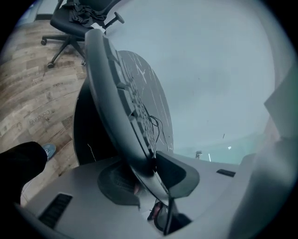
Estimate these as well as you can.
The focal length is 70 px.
Seen from the camera, of pixel (205, 113) and pixel (185, 130) the further one is pixel (185, 130).
The camera is separated from pixel (208, 153) by 0.89 meters.
Pixel (193, 105) appears at a camera distance of 0.68 meters.
The camera sees pixel (204, 100) at a depth of 0.62 meters.
